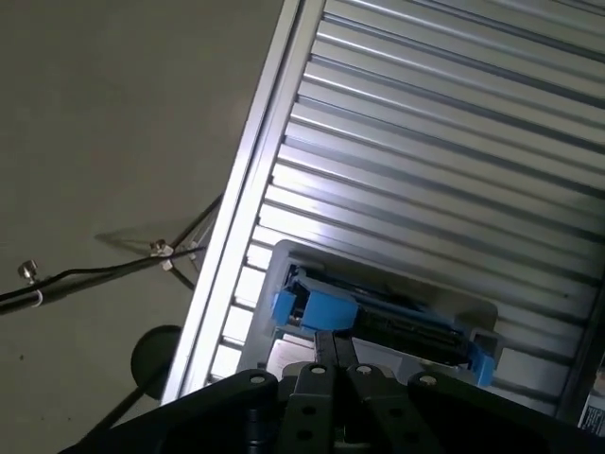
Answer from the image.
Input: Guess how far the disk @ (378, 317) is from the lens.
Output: about 7.8 in
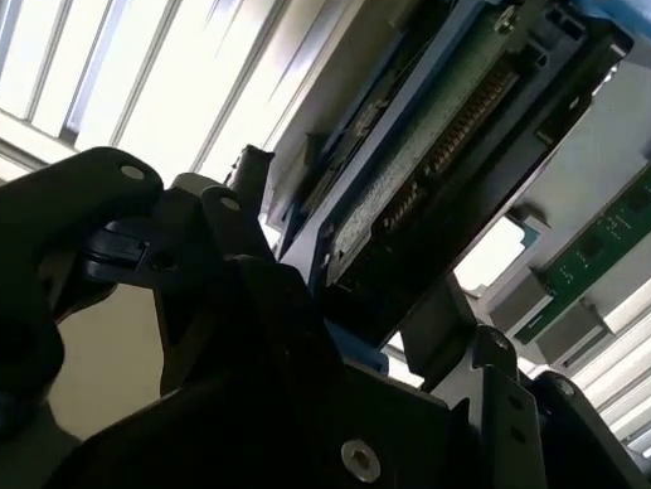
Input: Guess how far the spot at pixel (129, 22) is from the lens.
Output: about 8.5 in
